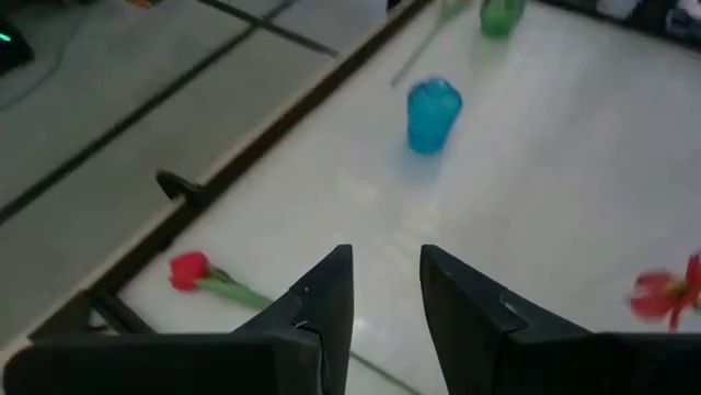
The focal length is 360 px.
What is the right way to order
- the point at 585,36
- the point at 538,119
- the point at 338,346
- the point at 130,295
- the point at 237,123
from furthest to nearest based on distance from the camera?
the point at 237,123, the point at 585,36, the point at 538,119, the point at 130,295, the point at 338,346

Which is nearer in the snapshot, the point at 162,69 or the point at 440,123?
the point at 440,123

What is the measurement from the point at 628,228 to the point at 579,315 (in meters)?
0.141

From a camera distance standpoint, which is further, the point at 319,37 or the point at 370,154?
the point at 319,37

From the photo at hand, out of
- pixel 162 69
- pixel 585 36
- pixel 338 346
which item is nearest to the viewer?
pixel 338 346

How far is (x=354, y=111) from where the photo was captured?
548 millimetres

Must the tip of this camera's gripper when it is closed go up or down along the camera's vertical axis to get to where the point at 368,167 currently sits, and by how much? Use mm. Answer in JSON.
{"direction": "up", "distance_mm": 65}

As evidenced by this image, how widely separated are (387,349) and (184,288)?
23.1 cm

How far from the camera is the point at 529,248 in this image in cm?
42.3

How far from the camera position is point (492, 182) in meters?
0.474

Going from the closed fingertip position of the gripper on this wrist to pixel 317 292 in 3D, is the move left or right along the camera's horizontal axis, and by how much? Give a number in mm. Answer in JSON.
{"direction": "left", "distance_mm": 18}

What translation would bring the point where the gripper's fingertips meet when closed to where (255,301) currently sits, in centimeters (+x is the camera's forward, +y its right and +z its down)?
(28.1, -11.9, 9.1)

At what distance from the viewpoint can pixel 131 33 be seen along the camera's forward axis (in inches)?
82.96

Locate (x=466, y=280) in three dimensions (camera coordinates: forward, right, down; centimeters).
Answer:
(7.9, 2.5, 1.8)

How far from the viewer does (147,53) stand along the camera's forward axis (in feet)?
6.576

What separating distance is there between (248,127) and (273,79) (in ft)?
1.121

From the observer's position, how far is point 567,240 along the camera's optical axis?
16.82 inches

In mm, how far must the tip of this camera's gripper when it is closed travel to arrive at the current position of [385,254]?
316

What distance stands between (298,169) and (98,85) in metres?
1.976

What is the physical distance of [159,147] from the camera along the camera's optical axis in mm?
1626

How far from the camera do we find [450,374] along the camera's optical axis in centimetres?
8.2

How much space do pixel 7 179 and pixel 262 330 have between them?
2147 mm

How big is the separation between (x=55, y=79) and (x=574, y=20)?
241.5 cm

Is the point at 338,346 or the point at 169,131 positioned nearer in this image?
the point at 338,346

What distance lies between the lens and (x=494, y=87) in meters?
0.573

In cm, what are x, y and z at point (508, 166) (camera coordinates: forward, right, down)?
(48.9, 21.4, -4.8)

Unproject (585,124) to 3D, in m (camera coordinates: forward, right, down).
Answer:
(0.527, 0.347, -0.115)
